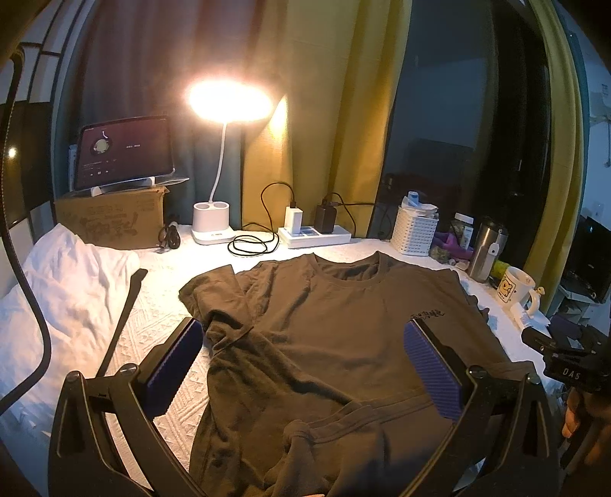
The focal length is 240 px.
Query: Seen from the camera, which is farther off, the point at (246,80) or the point at (480,264)?
Result: point at (480,264)
Query: Give me the range from the camera to the point at (389,302). I need it in millimeters. Just the number.
Result: 403
Query: Order the point at (308,356) and the point at (236,427) by distance to the camera: which is closest?
Result: point at (236,427)
Query: For this image, determine the depth of the point at (137,314). I need it in millimeters. Just the number.
Result: 278
Query: What is the depth value of the point at (346,351) (millimeters)? Just the number.
Result: 296
